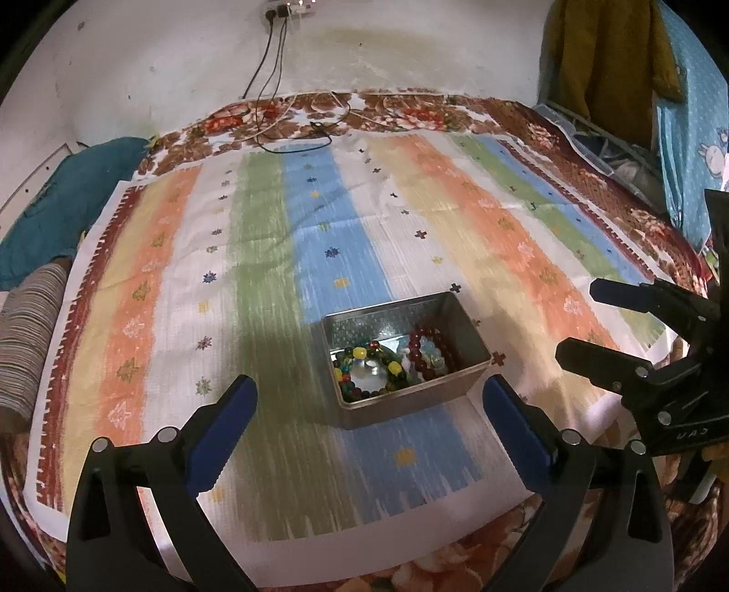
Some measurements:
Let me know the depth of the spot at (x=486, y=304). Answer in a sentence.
In camera coordinates, the spot at (x=486, y=304) has a depth of 352 millimeters.
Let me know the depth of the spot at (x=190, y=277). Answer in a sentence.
In camera coordinates, the spot at (x=190, y=277) has a depth of 359 millimeters.
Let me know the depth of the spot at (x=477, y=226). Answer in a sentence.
In camera coordinates, the spot at (x=477, y=226) has a depth of 462 millimeters.
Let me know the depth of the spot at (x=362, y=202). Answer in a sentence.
In camera coordinates, the spot at (x=362, y=202) has a depth of 480 millimeters.
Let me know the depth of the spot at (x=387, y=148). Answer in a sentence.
In camera coordinates, the spot at (x=387, y=148) has a depth of 650 millimeters.
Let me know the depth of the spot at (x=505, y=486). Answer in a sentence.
In camera coordinates, the spot at (x=505, y=486) has a depth of 198 millimeters.
